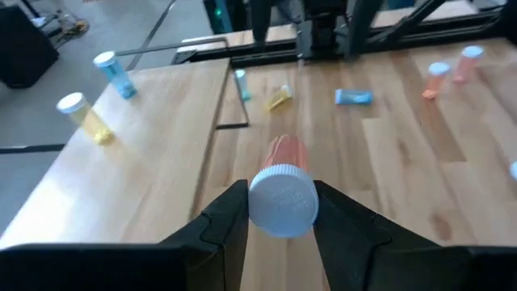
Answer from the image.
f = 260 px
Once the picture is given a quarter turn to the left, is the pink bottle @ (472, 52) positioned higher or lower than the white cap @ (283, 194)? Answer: higher
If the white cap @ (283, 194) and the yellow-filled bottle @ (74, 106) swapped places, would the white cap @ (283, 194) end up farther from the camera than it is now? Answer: yes
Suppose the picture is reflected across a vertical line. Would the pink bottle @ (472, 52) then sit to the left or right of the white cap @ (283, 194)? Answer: left
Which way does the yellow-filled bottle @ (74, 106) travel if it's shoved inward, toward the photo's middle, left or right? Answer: right
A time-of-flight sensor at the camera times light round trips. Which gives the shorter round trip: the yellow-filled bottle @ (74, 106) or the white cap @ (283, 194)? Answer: the white cap
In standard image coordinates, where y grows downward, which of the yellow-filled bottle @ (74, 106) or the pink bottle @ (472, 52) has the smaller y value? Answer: the pink bottle
